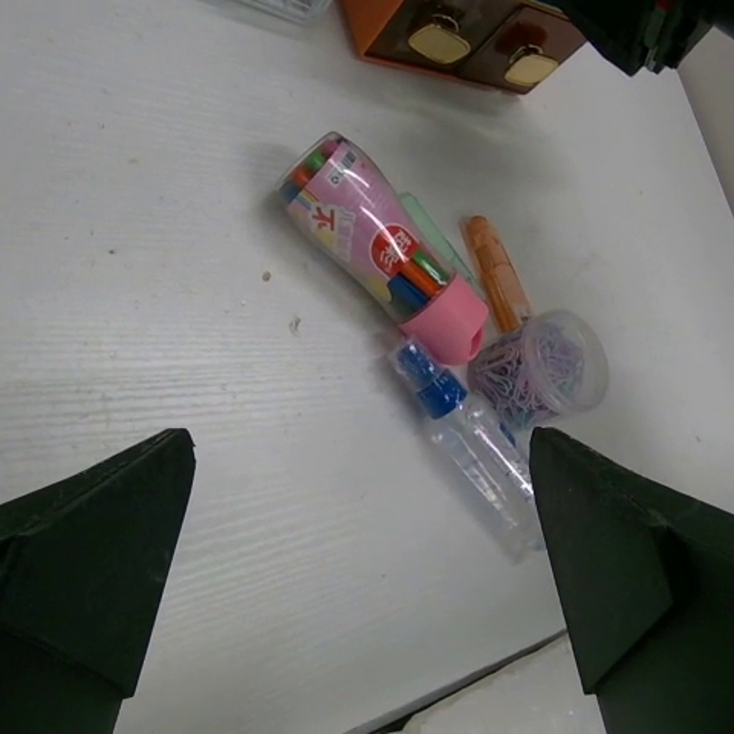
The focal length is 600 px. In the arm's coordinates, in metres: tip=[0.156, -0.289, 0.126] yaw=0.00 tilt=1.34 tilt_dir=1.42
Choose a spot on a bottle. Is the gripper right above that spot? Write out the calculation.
Bottle: pixel (465, 427)
Spot straight below the gripper: (200, 514)
Gap right in the image ≈ 0.122 m
Gap up in the image ≈ 0.053 m
Image right, in the arm's axes = (cos(yaw), sin(yaw)) = (cos(0.00), sin(0.00)) = (1.000, 0.000)
Image up, in the arm's axes = (-sin(yaw), cos(yaw)) = (0.000, 1.000)
Move = gap right × image right + gap up × image up = 0.122 × (1.000, 0.000) + 0.053 × (0.000, 1.000) = (0.122, 0.053) m
New position = tip + move = (0.156, -0.289) + (0.122, 0.053) = (0.278, -0.236) m
Length of the move = √(0.122² + 0.053²) = 0.133 m
Lined up (within 0.02 m)? 0.133 ≥ 0.02, so no
